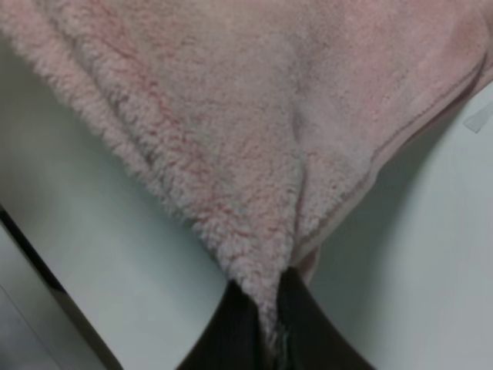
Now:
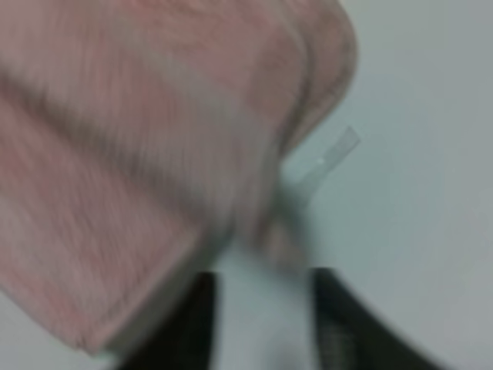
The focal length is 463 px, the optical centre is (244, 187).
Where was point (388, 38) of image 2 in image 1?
out of view
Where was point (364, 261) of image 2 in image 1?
out of view
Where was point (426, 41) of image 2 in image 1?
out of view
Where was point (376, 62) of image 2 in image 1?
out of view
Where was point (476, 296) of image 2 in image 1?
out of view
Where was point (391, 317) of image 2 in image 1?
out of view
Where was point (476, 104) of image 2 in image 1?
out of view
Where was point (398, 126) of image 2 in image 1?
out of view
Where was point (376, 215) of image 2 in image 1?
out of view
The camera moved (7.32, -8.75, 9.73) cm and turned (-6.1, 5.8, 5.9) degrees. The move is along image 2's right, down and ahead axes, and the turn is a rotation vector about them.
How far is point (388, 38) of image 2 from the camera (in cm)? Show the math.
Match in image 1: out of view, so can't triangulate
Depth ≈ 21.1 cm
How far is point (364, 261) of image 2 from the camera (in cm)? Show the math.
Match in image 1: out of view, so can't triangulate
Depth ≈ 21.2 cm
